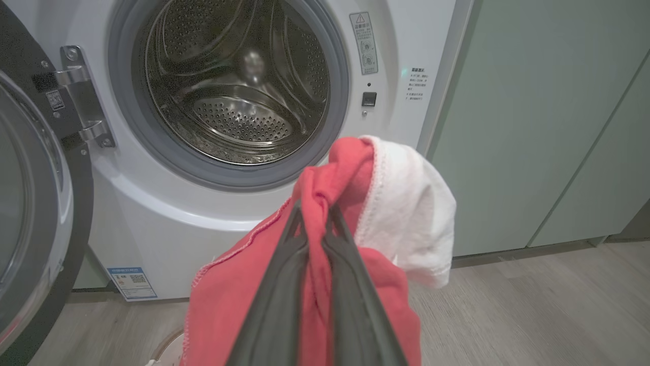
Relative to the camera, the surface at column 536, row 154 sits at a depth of 51 centimetres.
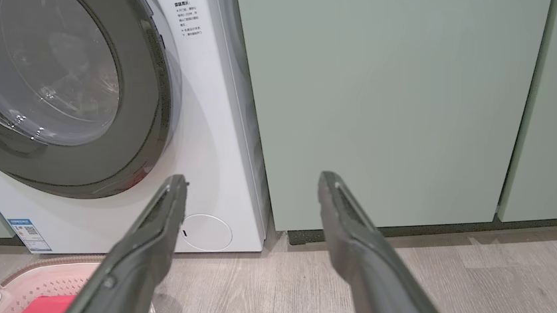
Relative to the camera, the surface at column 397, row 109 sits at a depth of 53 centimetres.
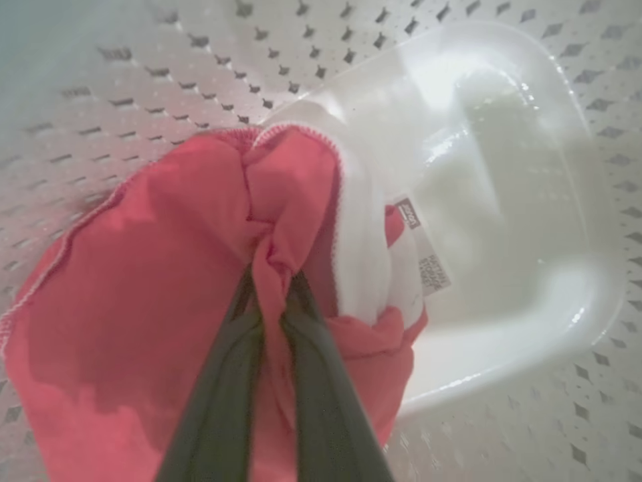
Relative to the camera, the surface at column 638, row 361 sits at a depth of 21 centimetres.
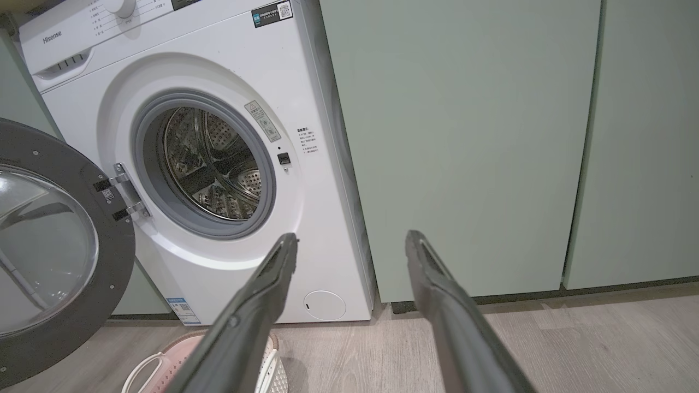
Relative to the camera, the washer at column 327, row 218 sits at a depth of 58 centimetres.
